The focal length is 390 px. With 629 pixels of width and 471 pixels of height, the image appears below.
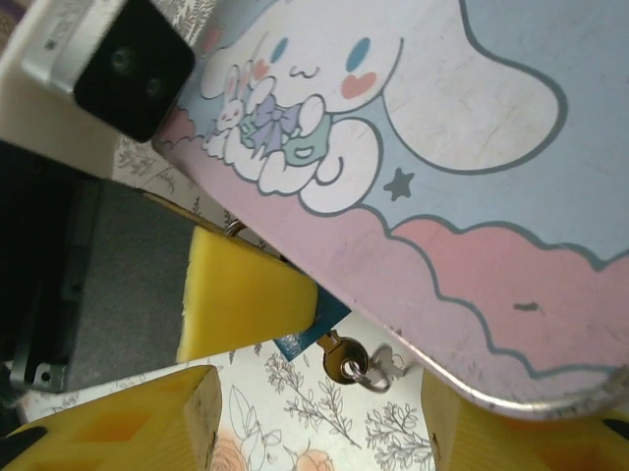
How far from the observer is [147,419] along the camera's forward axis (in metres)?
0.068

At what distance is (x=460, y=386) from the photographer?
5.9 centimetres

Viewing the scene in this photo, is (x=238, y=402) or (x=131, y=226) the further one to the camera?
(x=238, y=402)

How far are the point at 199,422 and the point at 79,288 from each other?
0.182 ft

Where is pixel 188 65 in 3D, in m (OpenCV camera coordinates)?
(-0.050, -0.066, 0.148)

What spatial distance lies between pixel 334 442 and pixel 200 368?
93mm

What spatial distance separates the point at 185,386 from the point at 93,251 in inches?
1.90

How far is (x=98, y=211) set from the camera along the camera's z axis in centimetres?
10.3

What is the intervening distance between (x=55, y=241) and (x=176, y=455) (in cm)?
7.6

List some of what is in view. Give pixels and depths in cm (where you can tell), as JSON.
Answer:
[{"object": "small wire ring", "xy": [381, 369]}, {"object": "small dark teal squarish padlock", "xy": [299, 343], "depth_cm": 11.6}, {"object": "thin brass key", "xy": [340, 358]}]

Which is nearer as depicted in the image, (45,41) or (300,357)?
(45,41)

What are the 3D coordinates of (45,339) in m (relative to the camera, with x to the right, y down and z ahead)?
(-0.079, 0.030, 0.110)

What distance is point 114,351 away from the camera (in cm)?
9.8

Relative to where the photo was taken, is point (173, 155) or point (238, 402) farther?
point (238, 402)

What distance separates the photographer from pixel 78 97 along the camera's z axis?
4.50 inches

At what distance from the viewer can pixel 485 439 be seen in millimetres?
62

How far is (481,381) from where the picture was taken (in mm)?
57

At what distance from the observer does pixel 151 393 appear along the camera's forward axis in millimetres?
76
